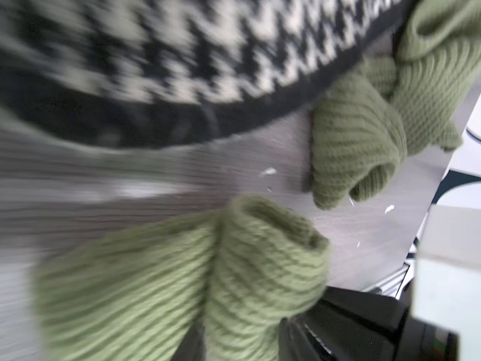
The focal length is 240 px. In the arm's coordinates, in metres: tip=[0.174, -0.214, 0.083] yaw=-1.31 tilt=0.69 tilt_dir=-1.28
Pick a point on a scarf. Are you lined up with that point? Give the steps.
Scarf: pixel (261, 263)
Spot straight below the gripper: (192, 283)
Error right in the image ≈ 0.023 m
Error up in the image ≈ 0.016 m
Image right, in the arm's axes = (cos(yaw), sin(yaw)) = (cos(-1.31), sin(-1.31)) = (0.258, -0.966)
Image up, in the arm's axes = (-sin(yaw), cos(yaw)) = (0.966, 0.258)
Move = error right × image right + error up × image up = 0.023 × (0.258, -0.966) + 0.016 × (0.966, 0.258) = (0.021, -0.018) m
Goal = tip + move = (0.174, -0.214) + (0.021, -0.018) = (0.195, -0.232) m
Length of the move = √(0.021² + (-0.018)²) = 0.028 m
Lined up (within 0.02 m)? 0.028 ≥ 0.02, so no
